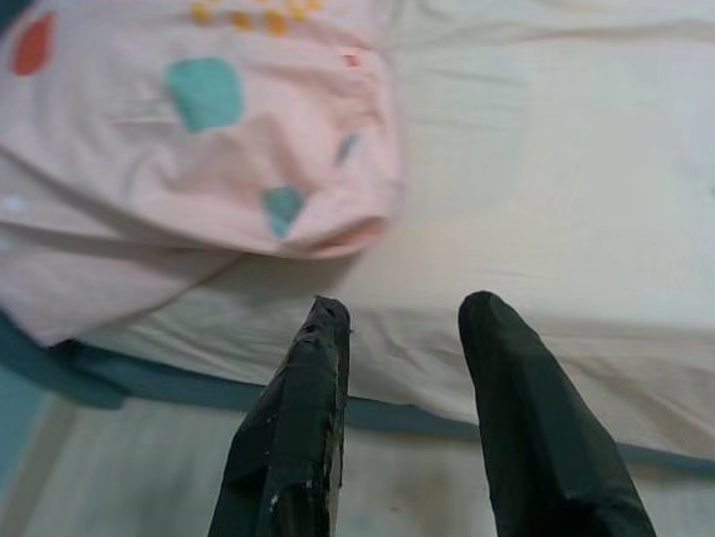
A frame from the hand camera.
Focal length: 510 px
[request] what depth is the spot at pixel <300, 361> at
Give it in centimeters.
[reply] 8.1 centimeters
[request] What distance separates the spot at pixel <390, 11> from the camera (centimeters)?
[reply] 63.8 centimeters
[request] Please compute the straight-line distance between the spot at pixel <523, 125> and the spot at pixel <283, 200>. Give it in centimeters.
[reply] 28.0 centimeters
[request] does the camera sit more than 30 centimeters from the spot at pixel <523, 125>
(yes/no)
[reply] yes
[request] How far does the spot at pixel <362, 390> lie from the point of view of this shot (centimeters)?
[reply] 54.3 centimeters
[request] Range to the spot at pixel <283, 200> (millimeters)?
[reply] 381 millimeters
